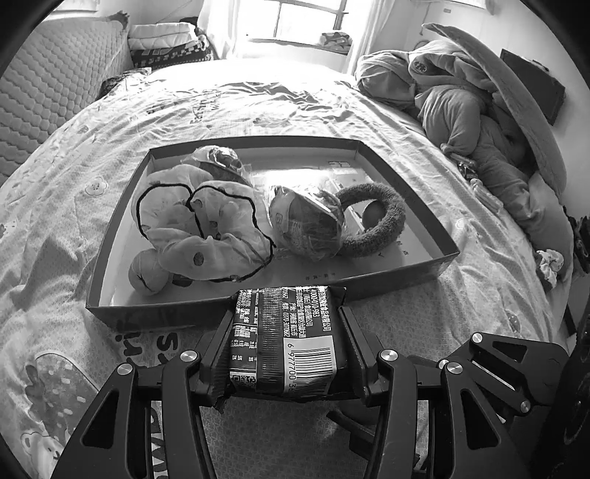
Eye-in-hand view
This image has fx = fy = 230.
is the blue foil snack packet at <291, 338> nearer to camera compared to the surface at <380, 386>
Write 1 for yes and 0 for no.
0
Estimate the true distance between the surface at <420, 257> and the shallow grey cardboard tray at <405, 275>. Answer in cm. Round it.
~5 cm
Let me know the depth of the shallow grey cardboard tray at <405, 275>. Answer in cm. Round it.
~16 cm
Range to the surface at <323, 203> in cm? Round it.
~15 cm
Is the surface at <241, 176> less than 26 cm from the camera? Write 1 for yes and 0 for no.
1
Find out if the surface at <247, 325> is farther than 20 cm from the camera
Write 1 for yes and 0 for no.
0
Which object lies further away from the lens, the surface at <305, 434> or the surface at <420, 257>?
the surface at <420, 257>
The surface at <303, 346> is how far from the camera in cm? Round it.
~9 cm
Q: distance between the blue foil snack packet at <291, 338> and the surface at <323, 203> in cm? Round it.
~9 cm
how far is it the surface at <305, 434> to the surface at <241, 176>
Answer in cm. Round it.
~21 cm
